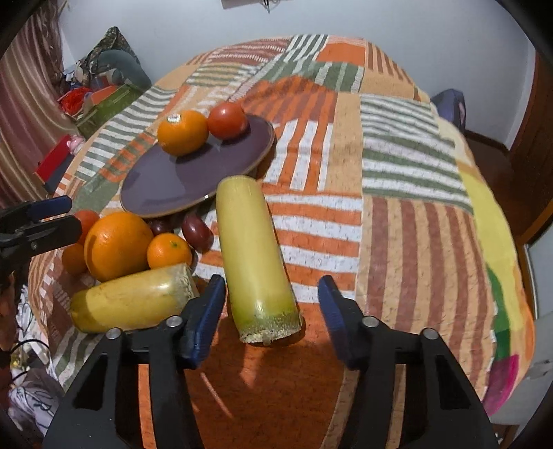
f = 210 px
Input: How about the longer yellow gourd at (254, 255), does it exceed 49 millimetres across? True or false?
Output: false
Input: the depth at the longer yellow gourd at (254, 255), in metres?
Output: It's 0.12 metres away.
